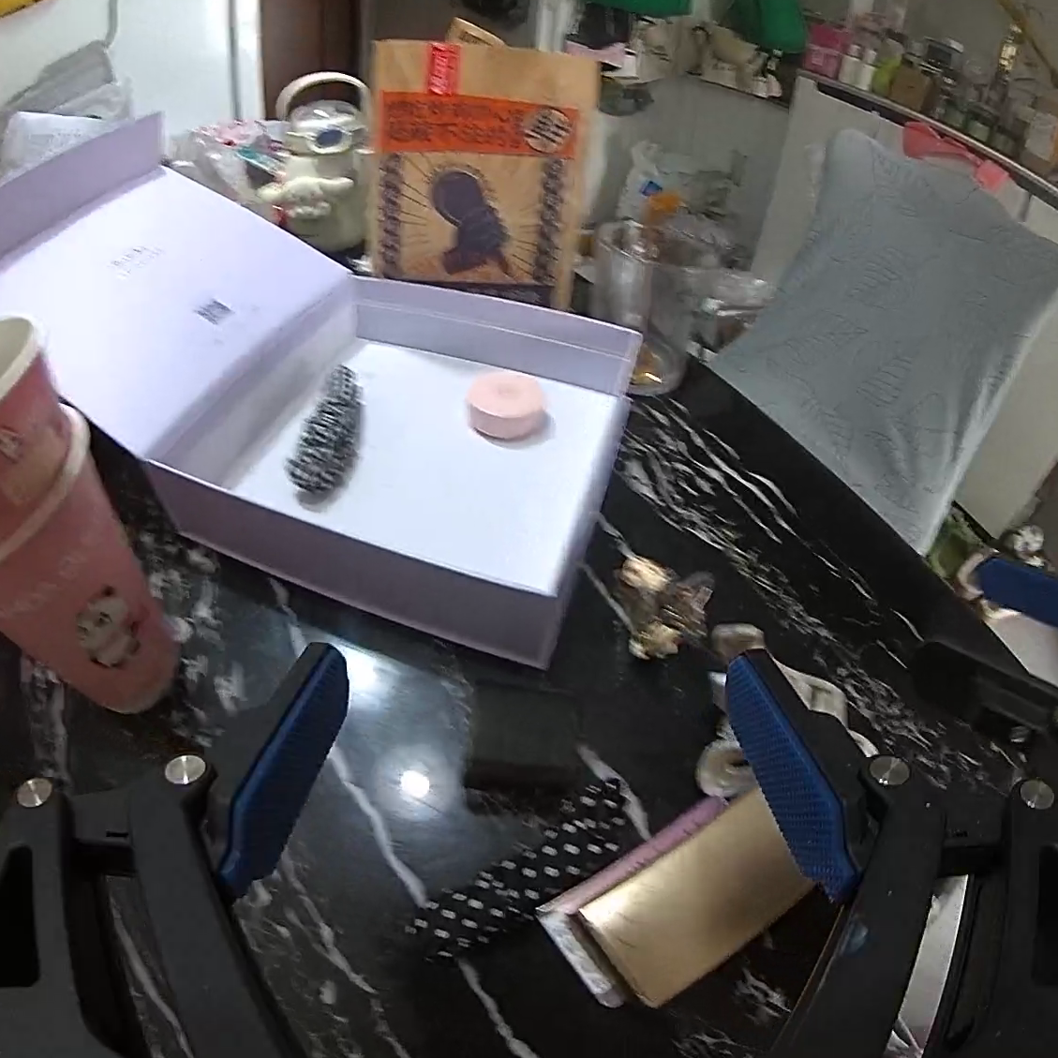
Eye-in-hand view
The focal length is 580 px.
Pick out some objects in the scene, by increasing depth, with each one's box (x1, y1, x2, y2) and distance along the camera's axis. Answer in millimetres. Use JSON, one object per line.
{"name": "gold box", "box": [578, 790, 813, 1007], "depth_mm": 140}
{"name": "black polka dot fabric", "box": [407, 781, 628, 960], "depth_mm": 192}
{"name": "black small box", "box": [464, 678, 584, 789], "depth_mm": 203}
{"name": "black white hair clip", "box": [287, 365, 362, 497], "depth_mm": 304}
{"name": "clear glass cup", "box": [593, 221, 720, 395], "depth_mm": 337}
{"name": "brown paper bag", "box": [369, 41, 599, 308], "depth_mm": 341}
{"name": "pink round container", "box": [467, 371, 545, 440], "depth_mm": 353}
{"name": "white kettle", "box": [259, 72, 369, 252], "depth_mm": 473}

